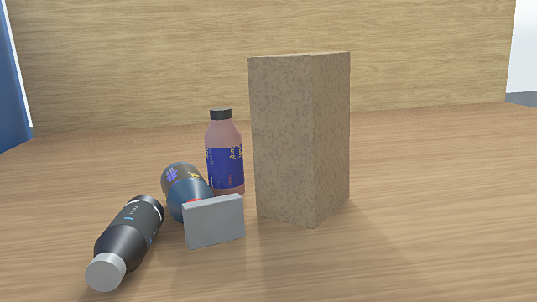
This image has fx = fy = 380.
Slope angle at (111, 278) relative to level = 90°
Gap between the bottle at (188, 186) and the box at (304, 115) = 5.0 cm
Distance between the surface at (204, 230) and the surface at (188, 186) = 6.3 cm
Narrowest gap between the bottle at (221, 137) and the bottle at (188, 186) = 1.0 cm
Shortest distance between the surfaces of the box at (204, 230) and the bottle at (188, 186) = 0.6 cm
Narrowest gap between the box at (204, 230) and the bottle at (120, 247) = 2.9 cm
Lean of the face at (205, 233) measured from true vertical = 0°
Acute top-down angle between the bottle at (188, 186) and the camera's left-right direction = 69°
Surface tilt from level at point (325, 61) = 90°
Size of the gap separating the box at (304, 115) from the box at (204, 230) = 4.2 cm
